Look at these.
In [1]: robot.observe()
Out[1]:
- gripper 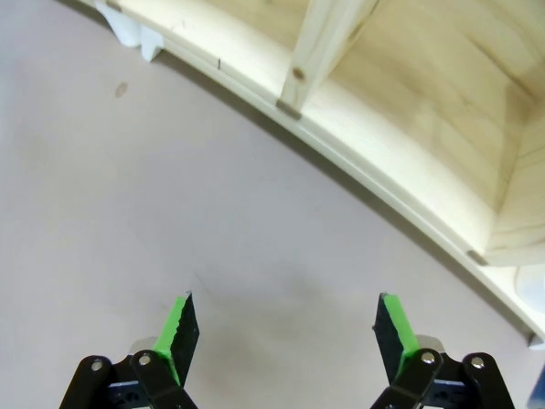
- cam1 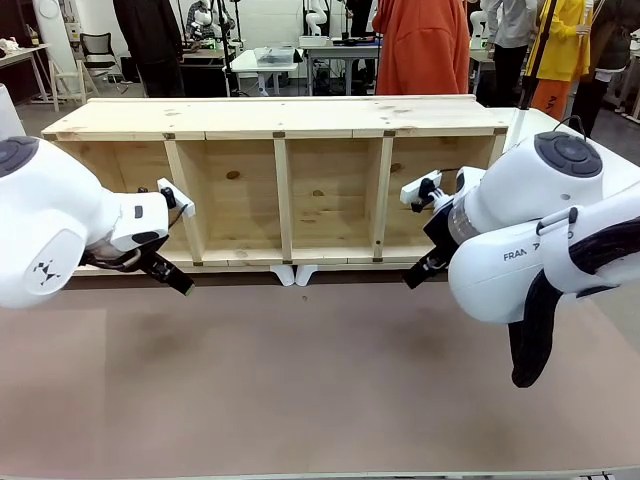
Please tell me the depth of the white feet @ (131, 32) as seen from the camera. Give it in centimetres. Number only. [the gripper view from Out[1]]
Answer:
27.6
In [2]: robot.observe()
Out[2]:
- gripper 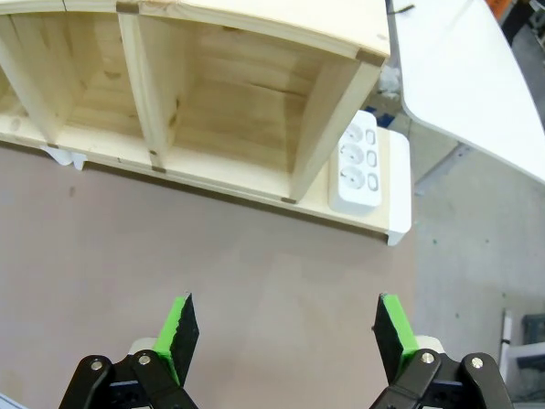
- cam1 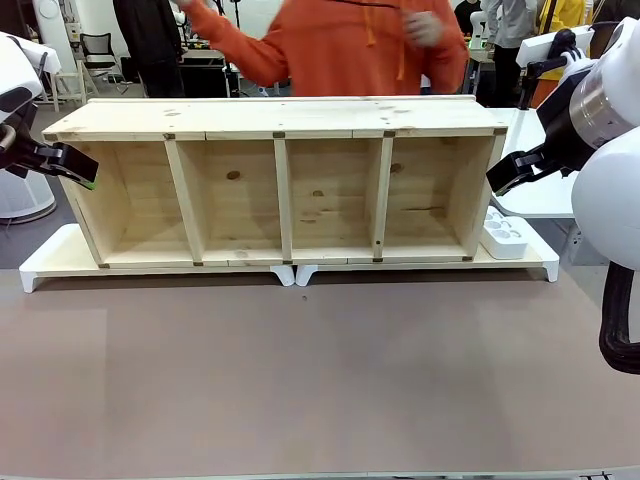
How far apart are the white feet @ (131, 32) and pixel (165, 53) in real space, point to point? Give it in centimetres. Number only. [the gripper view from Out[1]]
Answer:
4.3
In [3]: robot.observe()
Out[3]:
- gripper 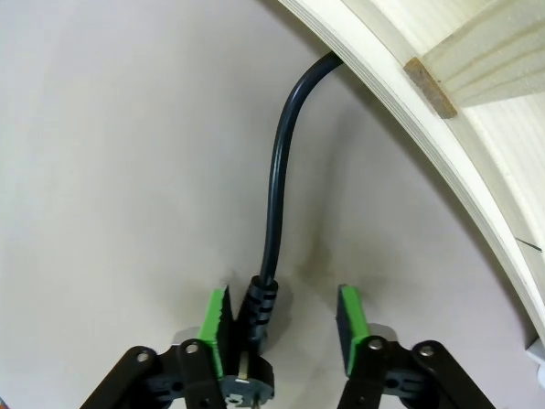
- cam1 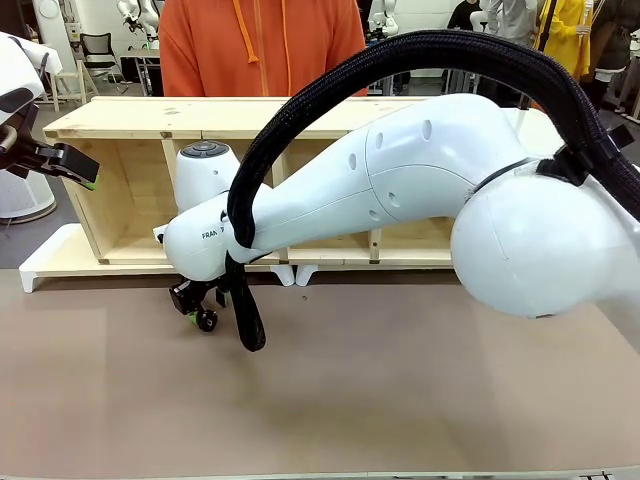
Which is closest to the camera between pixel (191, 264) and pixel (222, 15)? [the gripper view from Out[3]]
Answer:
pixel (222, 15)
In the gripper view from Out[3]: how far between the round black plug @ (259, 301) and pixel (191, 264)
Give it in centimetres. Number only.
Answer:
4.3
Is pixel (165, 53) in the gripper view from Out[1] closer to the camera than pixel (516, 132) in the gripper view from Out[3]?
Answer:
No.
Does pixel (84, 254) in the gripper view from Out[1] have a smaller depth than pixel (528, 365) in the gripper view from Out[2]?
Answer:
Yes.
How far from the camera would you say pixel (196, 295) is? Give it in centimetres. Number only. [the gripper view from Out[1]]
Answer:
25.9
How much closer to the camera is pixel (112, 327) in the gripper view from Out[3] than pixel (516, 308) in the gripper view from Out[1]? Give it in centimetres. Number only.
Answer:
7.4
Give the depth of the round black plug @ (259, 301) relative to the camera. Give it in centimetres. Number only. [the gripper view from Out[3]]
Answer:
13.8
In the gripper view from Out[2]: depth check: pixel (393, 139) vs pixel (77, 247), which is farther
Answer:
pixel (393, 139)
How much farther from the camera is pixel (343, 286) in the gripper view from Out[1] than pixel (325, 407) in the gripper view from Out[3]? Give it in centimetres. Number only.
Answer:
10.7
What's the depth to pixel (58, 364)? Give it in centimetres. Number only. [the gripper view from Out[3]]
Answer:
18.4
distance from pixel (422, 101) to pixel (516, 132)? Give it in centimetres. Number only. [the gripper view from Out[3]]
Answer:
2.9
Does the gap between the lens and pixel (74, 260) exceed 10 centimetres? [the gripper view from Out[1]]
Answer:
Yes.
